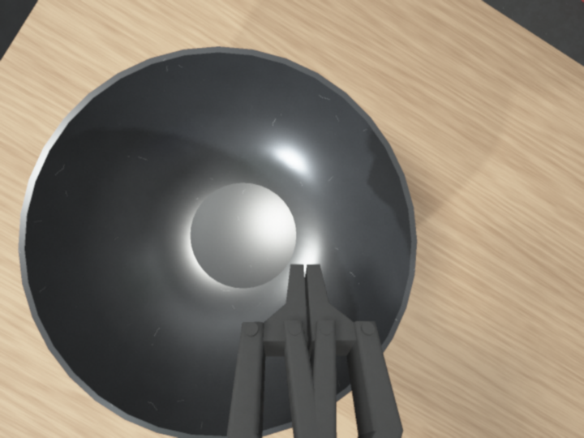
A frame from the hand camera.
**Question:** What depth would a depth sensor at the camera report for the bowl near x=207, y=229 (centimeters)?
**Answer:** 19.5 cm.

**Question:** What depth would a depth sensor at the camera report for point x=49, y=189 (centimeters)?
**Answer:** 13.4 cm.

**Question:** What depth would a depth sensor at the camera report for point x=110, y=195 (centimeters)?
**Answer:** 16.3 cm.

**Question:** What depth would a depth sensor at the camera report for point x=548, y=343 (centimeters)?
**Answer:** 20.7 cm.

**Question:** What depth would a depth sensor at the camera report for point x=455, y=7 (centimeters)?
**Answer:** 20.4 cm.

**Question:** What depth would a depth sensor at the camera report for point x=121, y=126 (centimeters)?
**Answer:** 14.8 cm.

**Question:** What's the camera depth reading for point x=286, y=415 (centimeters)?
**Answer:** 13.5 cm.

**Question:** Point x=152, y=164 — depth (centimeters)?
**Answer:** 17.3 cm.

